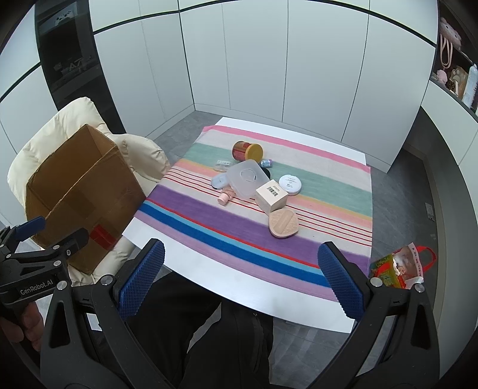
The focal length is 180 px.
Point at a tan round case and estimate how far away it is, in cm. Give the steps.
Pixel: (283, 223)
Edge pixels: (278, 209), (288, 237)
Size in the image = √((288 − 278)² + (237 − 209)²) = 30 px
Actual size ≈ 6.2 cm
Depth = focal length × actual size ÷ size in the image = 180 × 6.2 ÷ 30 = 37.2 cm
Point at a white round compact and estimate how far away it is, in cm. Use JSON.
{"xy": [290, 185], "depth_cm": 42.7}
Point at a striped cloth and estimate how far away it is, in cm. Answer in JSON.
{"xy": [314, 185], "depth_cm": 44.2}
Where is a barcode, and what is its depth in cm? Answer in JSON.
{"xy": [272, 190], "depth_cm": 38.2}
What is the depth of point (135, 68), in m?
0.935
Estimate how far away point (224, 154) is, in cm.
53.0
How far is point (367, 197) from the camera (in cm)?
40.6
